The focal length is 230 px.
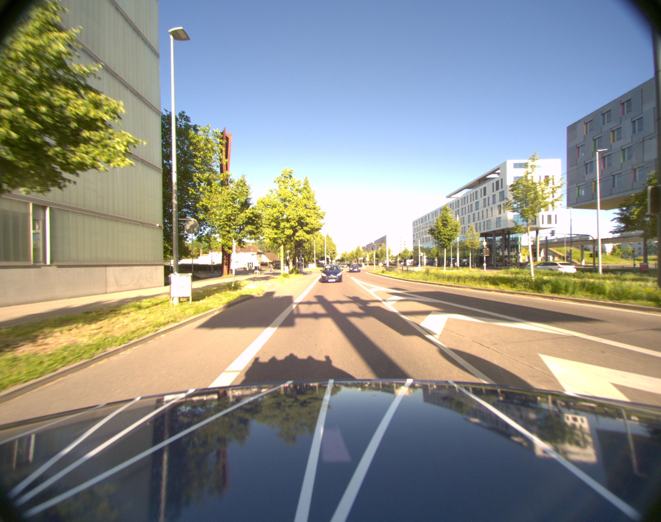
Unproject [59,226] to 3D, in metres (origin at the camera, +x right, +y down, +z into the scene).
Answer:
(-10.90, -1.46, 9.29)

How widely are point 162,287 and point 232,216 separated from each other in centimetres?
677

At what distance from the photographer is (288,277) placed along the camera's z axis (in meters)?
23.9

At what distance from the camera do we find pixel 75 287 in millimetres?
9698

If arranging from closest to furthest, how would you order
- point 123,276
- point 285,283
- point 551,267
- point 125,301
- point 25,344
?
point 25,344, point 125,301, point 123,276, point 285,283, point 551,267

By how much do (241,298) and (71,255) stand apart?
6.96m

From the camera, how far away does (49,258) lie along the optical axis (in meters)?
8.94

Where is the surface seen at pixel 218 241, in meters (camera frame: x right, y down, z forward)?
(-11.50, -2.23, 23.55)

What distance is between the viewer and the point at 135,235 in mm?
12783

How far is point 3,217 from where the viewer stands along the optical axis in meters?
7.63

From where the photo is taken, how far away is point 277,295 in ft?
42.9

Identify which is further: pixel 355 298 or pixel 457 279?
pixel 457 279

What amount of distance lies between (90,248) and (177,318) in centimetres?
728

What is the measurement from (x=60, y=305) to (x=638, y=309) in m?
18.7

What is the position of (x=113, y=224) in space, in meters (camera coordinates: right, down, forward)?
(-10.87, -1.96, 11.57)

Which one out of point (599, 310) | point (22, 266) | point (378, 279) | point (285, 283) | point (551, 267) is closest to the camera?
point (599, 310)

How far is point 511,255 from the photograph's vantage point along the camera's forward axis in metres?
68.3

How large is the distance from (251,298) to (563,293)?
12.8 m

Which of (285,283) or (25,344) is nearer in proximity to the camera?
(25,344)

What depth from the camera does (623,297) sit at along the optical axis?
23.7ft

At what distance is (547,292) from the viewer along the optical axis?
8.56 metres

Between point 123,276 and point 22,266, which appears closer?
point 22,266

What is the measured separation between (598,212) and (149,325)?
96.5 feet
